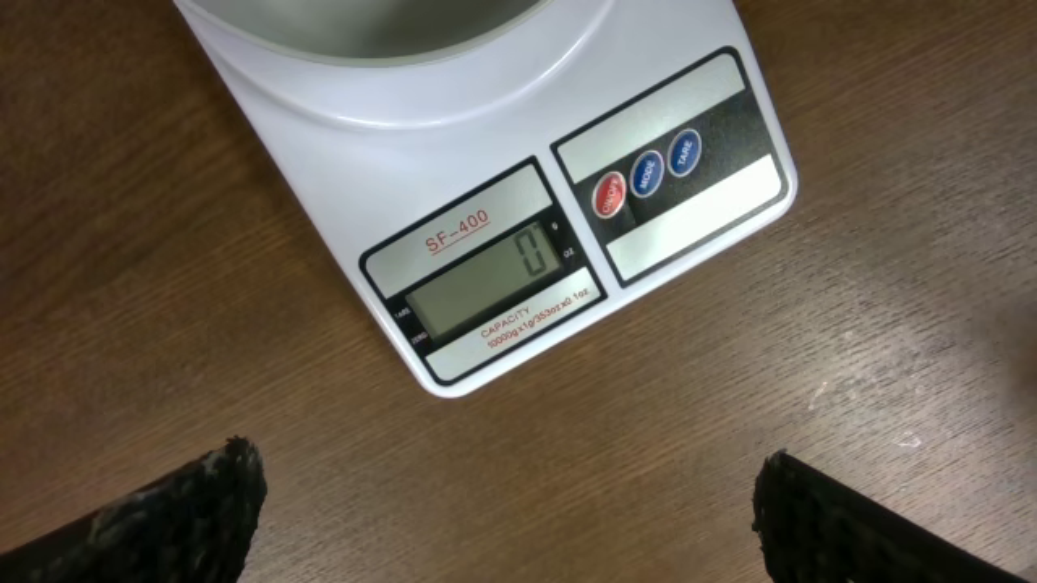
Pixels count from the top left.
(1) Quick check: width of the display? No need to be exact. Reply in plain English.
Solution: Roughly 2 centimeters.
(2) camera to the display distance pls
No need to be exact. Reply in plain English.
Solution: It's 18 centimeters away.
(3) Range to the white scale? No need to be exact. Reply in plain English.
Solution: Maybe 17 centimeters.
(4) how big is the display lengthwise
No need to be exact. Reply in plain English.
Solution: Approximately 5 centimeters.
